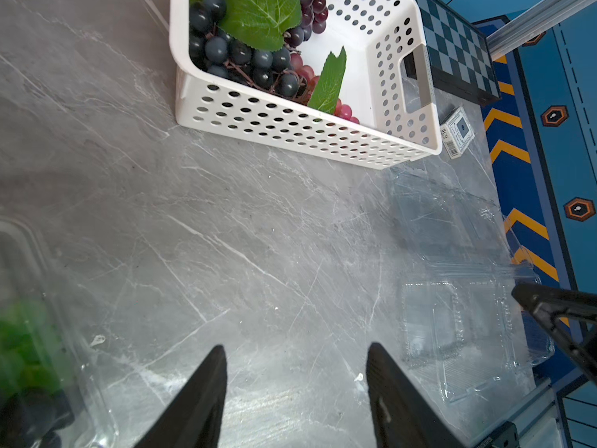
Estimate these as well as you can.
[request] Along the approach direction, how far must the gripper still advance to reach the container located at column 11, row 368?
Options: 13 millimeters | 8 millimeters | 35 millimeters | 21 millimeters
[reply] 35 millimeters
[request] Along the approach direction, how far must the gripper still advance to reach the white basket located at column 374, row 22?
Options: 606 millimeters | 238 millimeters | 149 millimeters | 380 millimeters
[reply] 380 millimeters
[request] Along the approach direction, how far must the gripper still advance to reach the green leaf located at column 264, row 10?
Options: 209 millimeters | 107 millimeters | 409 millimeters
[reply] 209 millimeters
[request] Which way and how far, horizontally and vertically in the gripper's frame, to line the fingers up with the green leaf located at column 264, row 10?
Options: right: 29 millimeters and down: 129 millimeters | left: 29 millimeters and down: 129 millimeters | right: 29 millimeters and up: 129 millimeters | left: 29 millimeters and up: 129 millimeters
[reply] left: 29 millimeters and up: 129 millimeters
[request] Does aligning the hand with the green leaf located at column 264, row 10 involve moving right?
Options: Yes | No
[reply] No
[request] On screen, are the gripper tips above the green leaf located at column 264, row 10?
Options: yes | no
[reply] no
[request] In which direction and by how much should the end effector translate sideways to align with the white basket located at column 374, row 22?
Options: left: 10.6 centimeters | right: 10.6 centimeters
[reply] right: 10.6 centimeters
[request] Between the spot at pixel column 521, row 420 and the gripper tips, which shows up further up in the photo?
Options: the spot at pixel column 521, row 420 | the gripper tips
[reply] the gripper tips
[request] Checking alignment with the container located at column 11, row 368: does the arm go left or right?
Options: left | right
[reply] left
